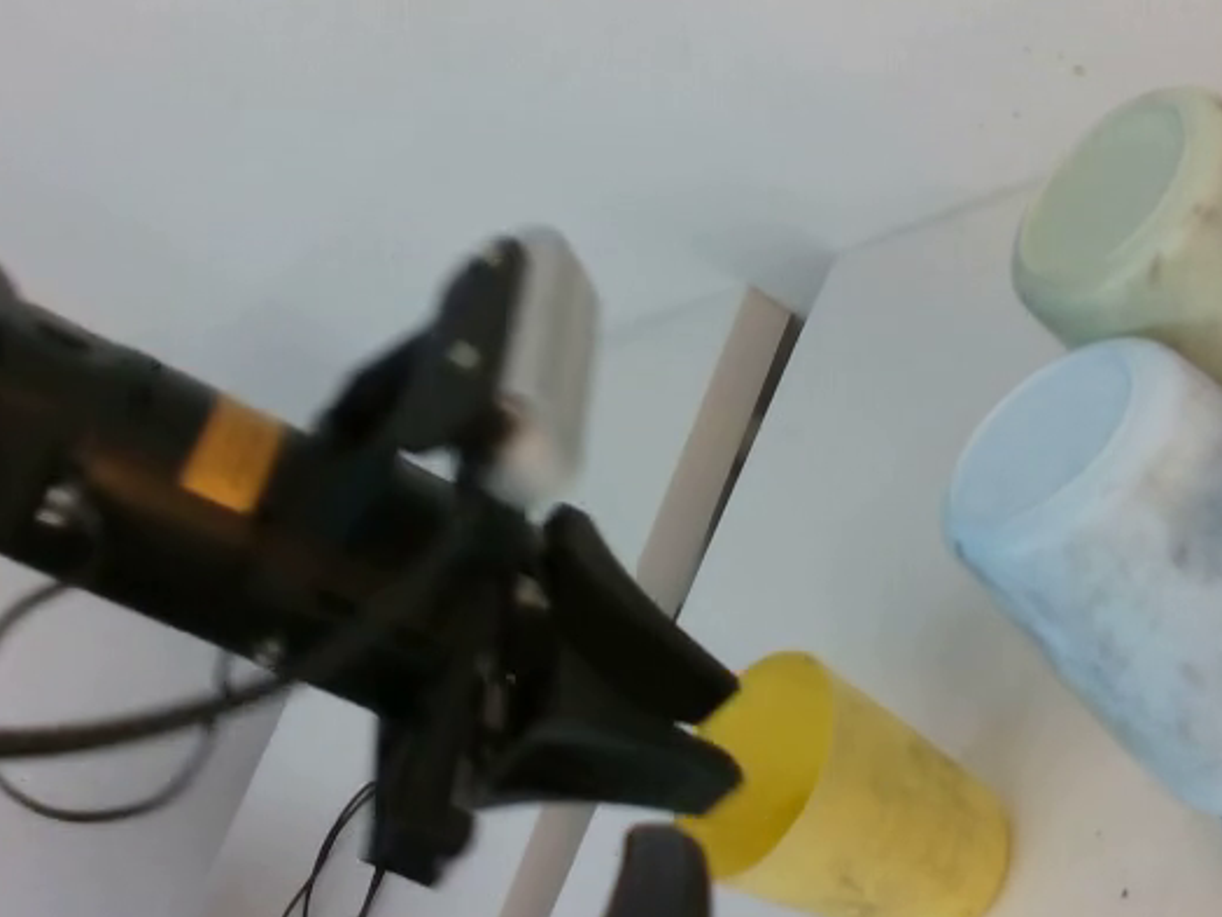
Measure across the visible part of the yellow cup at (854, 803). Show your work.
Actual span ≈ 6.7 cm
Opposite edges: (784, 904), (908, 728)
Span in pixels = √((908 − 784)² + (904 − 728)²) = 215 px
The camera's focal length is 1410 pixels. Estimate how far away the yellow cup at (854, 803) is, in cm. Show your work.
Distance from the camera = focal length × actual span / span in pixels = 1410 × 6.7 / 215 = 43.9 cm
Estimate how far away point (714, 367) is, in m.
0.87
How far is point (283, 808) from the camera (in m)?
1.21
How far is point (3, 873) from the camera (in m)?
1.44
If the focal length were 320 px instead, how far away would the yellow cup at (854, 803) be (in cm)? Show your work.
Distance from the camera = focal length × actual span / span in pixels = 320 × 6.7 / 215 = 10.0 cm
